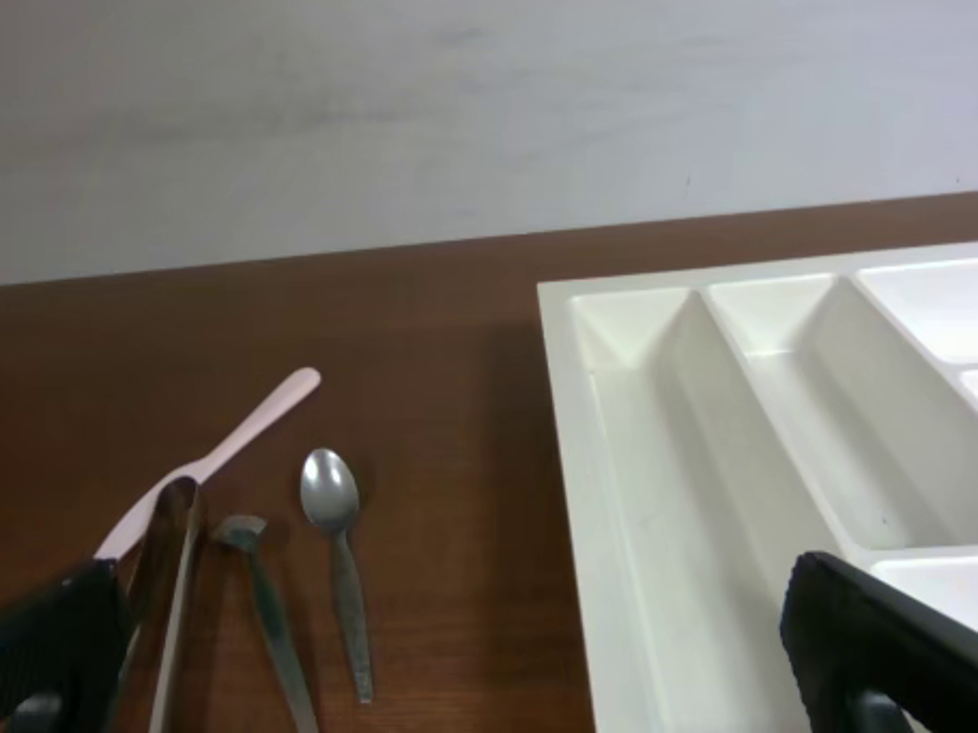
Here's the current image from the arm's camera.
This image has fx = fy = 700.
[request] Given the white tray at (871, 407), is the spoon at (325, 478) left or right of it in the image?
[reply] Left.
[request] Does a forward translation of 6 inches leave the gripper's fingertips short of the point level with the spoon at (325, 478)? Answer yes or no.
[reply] Yes.
